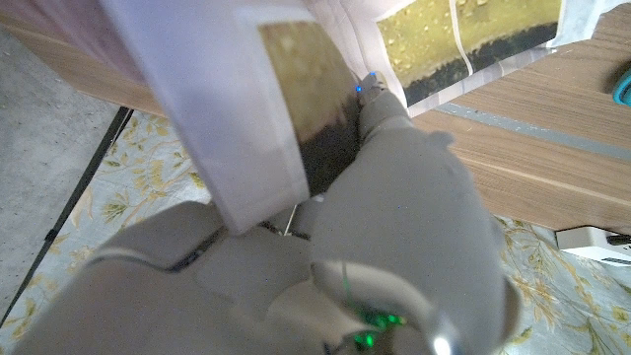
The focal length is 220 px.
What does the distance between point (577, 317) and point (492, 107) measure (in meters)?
0.478

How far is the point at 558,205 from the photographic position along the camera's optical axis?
0.466 m

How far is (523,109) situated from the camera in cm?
30.6

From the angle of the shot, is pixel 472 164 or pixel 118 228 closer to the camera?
pixel 472 164

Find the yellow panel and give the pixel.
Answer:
(463, 39)

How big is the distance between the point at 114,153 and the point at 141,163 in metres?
0.079

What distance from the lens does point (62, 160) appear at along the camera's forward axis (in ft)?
1.971

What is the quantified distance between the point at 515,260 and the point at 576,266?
172 mm

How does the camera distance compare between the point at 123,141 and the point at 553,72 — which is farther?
the point at 123,141

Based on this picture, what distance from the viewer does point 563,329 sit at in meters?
0.433

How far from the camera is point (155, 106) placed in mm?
557

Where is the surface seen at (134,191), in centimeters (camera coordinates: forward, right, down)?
(54.9, -46.5, 1.5)

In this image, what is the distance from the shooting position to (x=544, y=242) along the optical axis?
0.541m

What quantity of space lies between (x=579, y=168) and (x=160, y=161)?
2.893ft

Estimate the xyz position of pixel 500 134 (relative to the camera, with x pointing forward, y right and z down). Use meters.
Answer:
(0.350, 0.289, -0.075)

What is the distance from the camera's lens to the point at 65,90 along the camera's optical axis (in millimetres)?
569

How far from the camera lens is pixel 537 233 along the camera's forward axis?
1.808 ft

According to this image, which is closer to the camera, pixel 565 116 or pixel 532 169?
pixel 565 116
